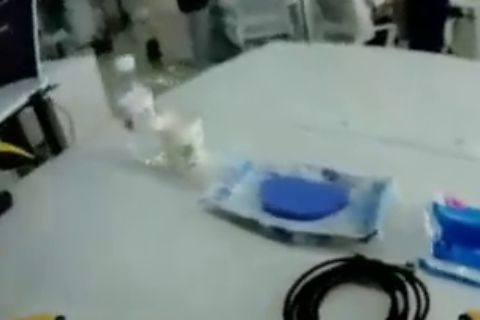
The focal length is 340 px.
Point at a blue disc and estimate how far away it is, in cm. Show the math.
Location: (290, 197)
Edge pixels: (261, 194), (347, 204)
Apparent size = sqrt((347 - 261)^2 + (204 - 194)^2) = 87 px
Physical size: about 10.2 cm
Depth = focal length * physical size / apparent size = 340 * 10.2 / 87 = 39.9 cm
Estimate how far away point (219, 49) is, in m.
3.48
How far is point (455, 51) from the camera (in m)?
2.59
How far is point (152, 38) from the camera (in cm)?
467.6
